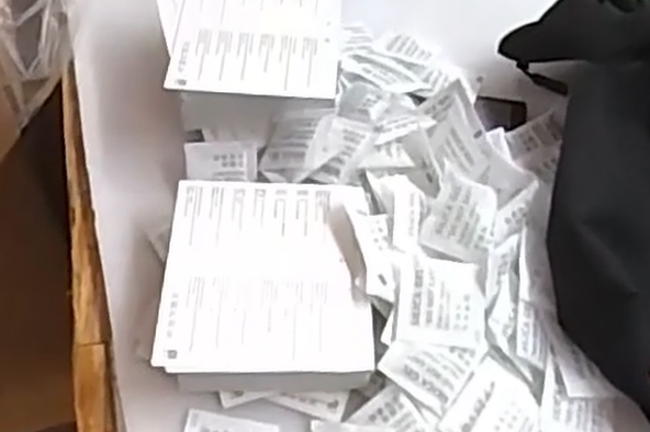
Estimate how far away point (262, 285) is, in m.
0.406
